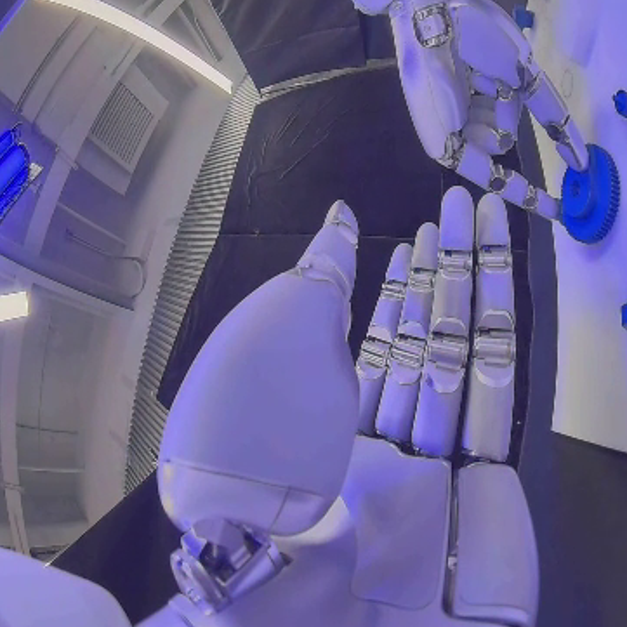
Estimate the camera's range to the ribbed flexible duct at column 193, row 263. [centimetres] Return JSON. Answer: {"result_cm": 119.6}
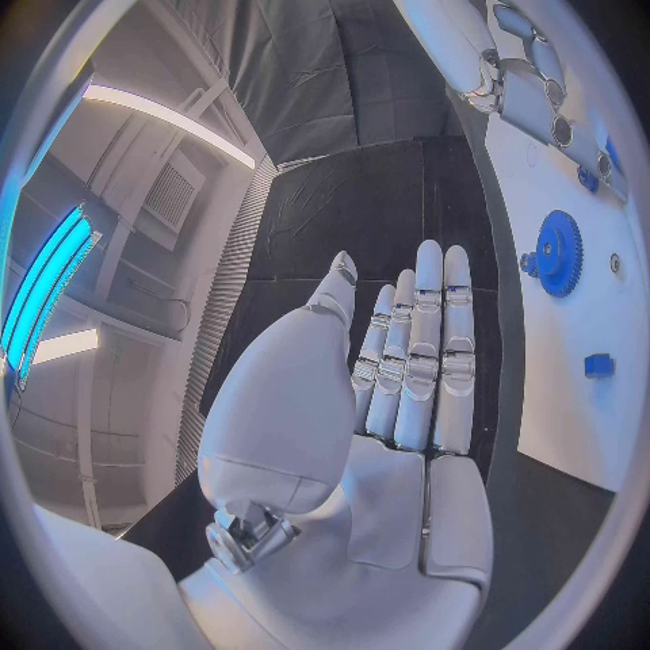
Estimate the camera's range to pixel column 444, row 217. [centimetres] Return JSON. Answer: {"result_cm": 63.4}
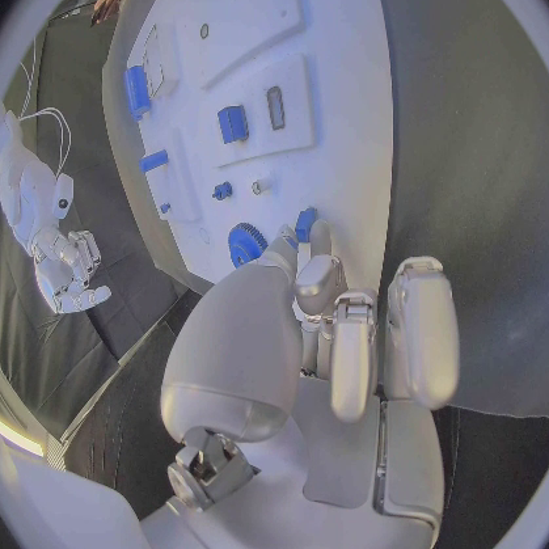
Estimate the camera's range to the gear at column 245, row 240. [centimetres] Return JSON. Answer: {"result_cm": 19.1}
